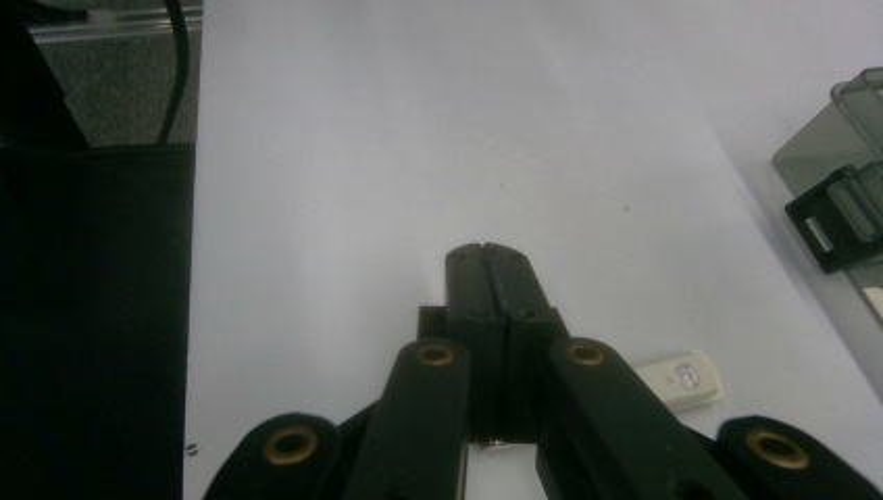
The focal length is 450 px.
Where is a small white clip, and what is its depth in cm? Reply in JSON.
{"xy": [684, 380], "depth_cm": 13.1}
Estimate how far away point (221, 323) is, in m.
0.129
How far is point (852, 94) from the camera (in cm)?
14.0
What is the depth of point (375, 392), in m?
0.123
